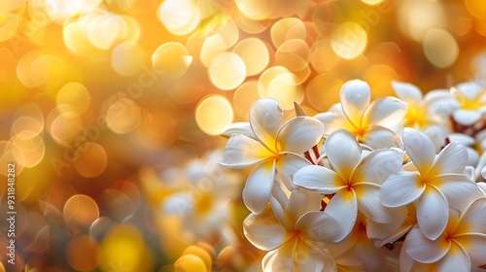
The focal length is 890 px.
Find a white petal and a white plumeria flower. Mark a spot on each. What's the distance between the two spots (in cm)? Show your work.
White petal: pixel (259, 187), depth: about 53.5 cm
White plumeria flower: pixel (270, 150), depth: about 55.5 cm
Offset in the image plane: about 2.3 cm
Depth offset = 55.5 - 53.5 = 2.0 cm
Total distance = sqrt(offset in the image plane^2 + depth offset^2) = sqrt(2.3^2 + 2.0^2) = 3.0 cm
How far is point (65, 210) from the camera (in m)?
0.791
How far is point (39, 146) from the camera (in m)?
0.824
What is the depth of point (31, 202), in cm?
77.1
